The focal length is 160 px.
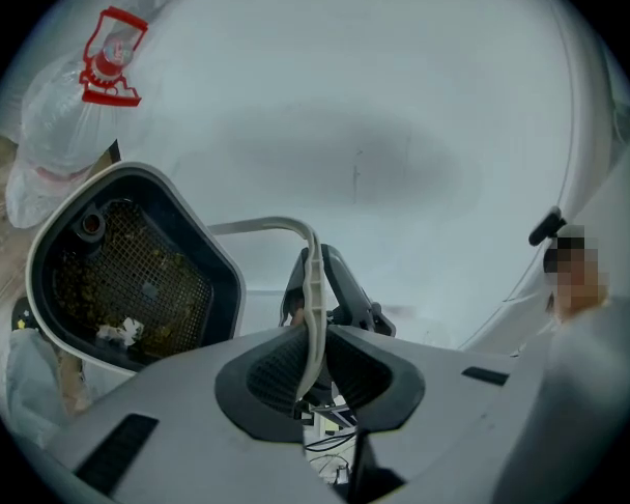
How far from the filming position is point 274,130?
0.28 m

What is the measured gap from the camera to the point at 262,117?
0.860 ft

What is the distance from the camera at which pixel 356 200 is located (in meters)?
0.36

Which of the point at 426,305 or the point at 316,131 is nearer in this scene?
the point at 316,131

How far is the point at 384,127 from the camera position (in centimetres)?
25.8

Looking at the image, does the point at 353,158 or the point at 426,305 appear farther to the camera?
the point at 426,305

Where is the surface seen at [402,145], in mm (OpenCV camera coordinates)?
(189, -229, 275)

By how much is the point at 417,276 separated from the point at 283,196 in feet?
1.55

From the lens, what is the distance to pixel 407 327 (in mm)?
537

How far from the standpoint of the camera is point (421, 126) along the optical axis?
0.800 feet

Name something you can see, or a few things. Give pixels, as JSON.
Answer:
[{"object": "thin pale plastic handle", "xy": [262, 227]}]

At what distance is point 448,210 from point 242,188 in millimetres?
539

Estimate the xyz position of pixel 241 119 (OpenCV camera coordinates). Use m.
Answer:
(-0.158, -0.290, 0.263)

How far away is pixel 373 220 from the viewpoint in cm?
38.0

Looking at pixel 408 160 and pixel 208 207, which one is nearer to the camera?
pixel 408 160

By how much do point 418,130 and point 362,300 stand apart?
367 millimetres

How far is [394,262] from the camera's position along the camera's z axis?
44.0 centimetres

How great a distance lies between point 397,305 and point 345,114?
607 mm
